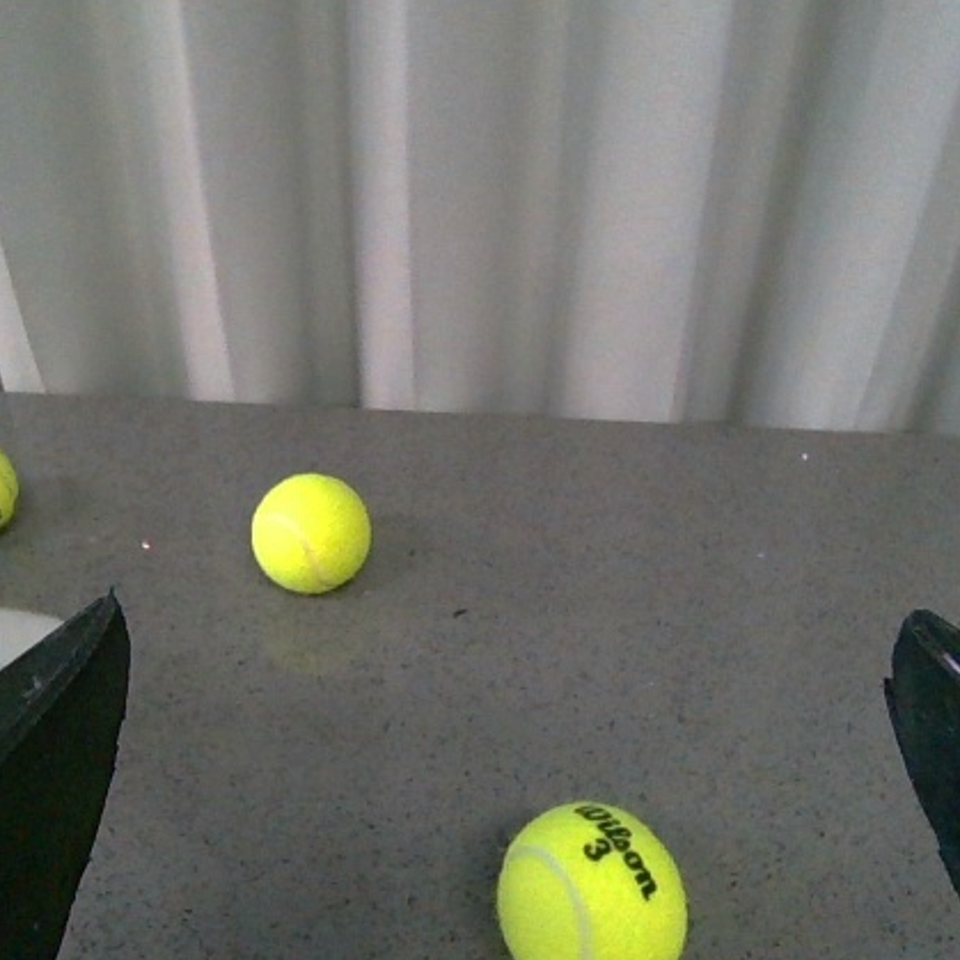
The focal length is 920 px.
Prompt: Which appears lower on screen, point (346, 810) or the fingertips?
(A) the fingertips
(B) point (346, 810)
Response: B

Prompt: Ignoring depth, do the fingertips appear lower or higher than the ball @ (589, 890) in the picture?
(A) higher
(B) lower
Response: A

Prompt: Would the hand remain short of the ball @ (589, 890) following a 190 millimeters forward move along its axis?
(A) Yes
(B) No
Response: B

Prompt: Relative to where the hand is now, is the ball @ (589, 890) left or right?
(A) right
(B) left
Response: A

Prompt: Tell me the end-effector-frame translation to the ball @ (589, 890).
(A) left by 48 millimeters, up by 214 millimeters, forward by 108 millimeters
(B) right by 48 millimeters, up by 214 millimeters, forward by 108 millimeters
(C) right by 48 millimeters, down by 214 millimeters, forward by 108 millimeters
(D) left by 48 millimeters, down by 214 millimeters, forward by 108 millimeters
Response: C

